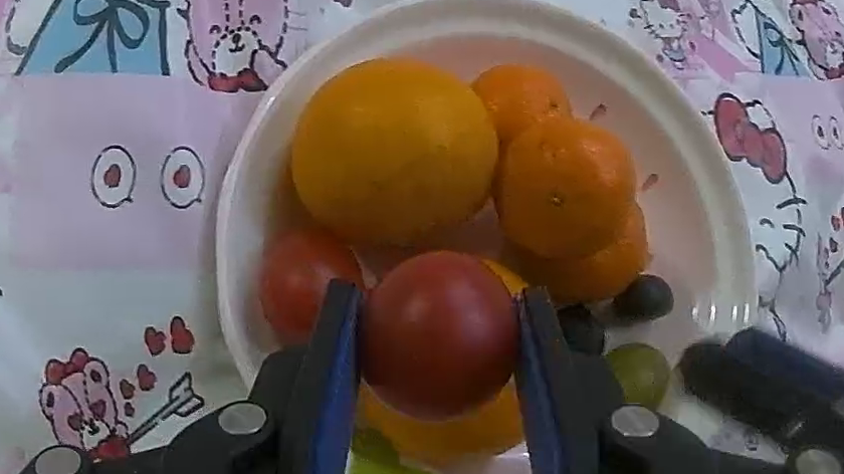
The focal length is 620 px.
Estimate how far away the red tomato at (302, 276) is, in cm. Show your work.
Physical span ≈ 3.0 cm
Endpoints: (262, 313), (340, 242)
Apparent span = √((340 − 262)² + (313 − 242)²) = 105 px
Distance from the camera = focal length × physical span ÷ apparent span = 620 × 3.0 ÷ 105 = 17.7 cm
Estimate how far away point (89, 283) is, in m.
0.162
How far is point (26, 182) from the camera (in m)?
0.159
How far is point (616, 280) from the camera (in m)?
0.203
